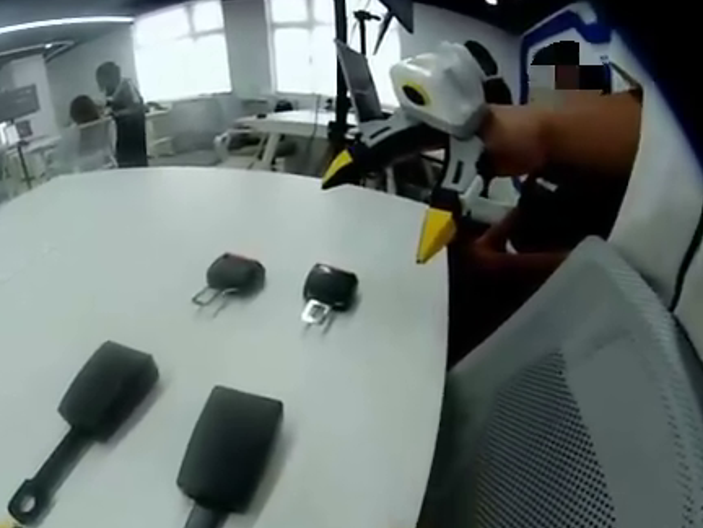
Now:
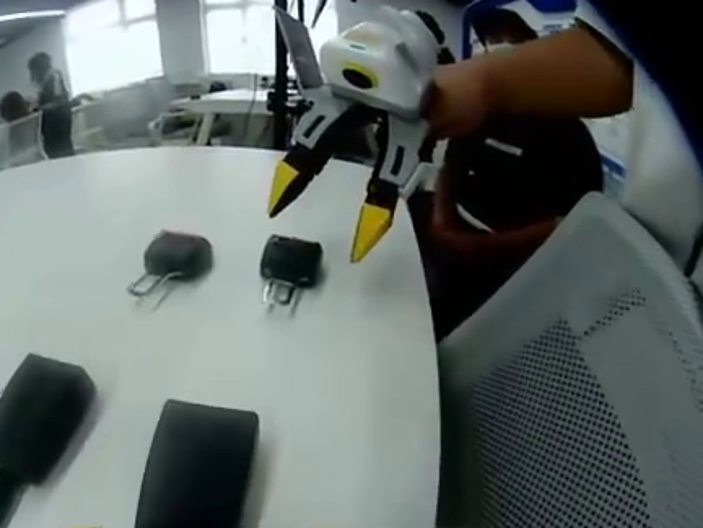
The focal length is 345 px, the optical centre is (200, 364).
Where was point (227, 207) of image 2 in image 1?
[281, 234]
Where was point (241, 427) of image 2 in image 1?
[269, 412]
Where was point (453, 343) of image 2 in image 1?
[459, 370]
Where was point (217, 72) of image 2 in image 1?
[283, 91]
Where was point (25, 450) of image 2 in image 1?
[97, 414]
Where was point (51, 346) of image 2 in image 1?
[122, 336]
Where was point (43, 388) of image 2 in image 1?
[117, 368]
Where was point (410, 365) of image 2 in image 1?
[419, 384]
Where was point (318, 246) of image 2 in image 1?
[353, 277]
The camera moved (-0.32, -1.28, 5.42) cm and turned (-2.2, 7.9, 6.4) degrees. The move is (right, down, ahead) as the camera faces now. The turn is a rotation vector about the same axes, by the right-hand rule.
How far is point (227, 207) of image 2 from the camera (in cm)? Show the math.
In image 1: (281, 234)
Lens distortion: too large to triangulate
Depth ≈ 38.0 cm
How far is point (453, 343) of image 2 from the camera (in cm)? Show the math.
In image 1: (459, 370)
Lens distortion: too large to triangulate
Depth ≈ 21.0 cm
